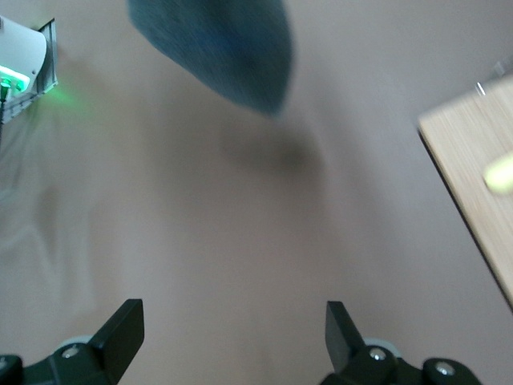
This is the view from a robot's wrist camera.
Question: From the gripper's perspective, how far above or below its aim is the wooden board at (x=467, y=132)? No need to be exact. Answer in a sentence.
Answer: The up/down move of the end effector in its own frame that lines it up with the wooden board is 0.10 m up.

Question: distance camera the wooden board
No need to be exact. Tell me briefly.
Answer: The wooden board sits 0.31 m from the camera.

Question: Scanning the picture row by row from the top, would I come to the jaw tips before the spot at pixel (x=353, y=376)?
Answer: Yes.

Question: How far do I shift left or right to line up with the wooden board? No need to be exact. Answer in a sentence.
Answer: Laterally, the wooden board lies away from the gripper tips by 0.22 m right.

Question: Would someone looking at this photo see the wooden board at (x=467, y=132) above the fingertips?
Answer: Yes.

